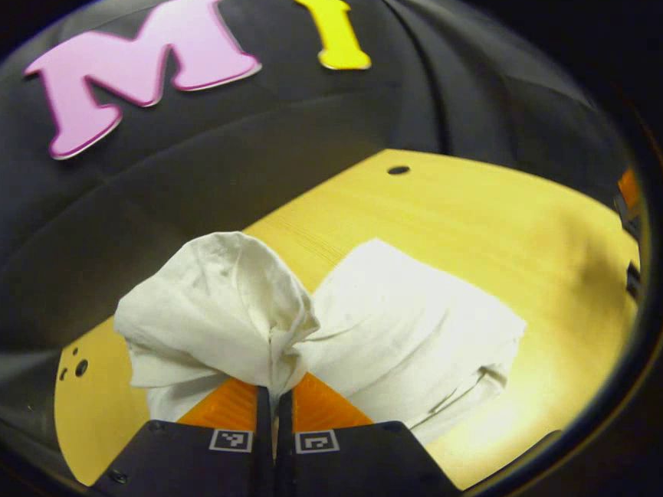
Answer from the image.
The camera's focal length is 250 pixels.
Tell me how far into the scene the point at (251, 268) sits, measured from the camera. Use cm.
14.8 centimetres.
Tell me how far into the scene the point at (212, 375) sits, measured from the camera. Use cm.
10.8 centimetres.
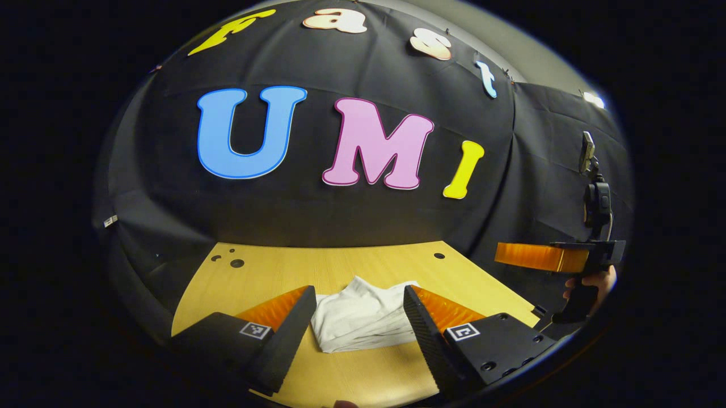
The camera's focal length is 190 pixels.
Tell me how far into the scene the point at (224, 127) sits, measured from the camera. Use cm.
33.2 centimetres.
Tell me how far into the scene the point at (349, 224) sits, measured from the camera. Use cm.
61.6 centimetres.
